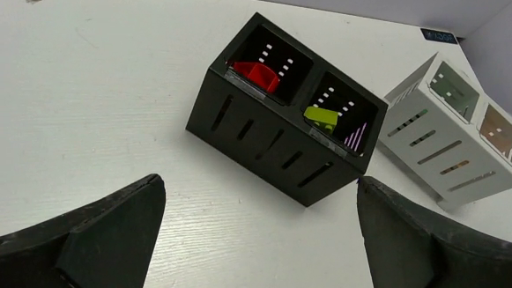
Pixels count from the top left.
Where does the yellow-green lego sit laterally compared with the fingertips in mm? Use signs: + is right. +68
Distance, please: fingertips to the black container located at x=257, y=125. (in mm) 222
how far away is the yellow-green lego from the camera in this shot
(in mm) 421
